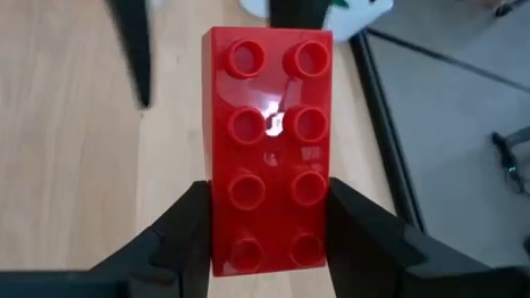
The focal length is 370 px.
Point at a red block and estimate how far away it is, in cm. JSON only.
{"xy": [267, 64], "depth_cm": 9.1}
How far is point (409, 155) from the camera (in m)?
1.80
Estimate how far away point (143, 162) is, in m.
0.31
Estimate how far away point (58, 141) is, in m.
0.28
